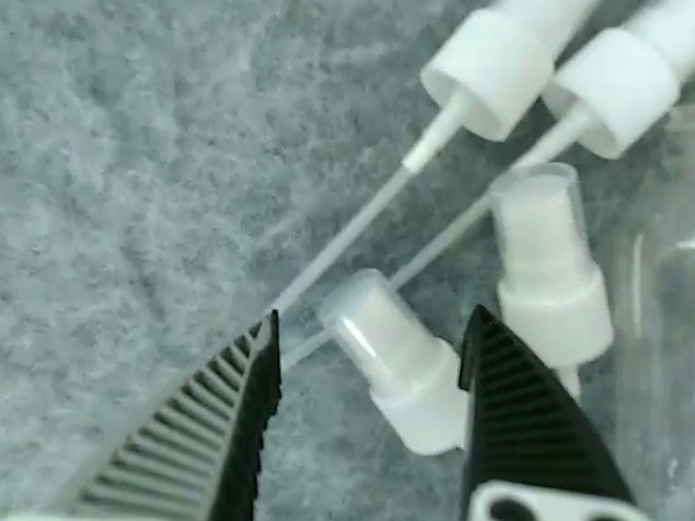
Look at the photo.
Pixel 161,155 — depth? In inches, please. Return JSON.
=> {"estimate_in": 5.4}
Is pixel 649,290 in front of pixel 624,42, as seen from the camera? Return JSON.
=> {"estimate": false}
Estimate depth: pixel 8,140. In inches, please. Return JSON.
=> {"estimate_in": 5.3}
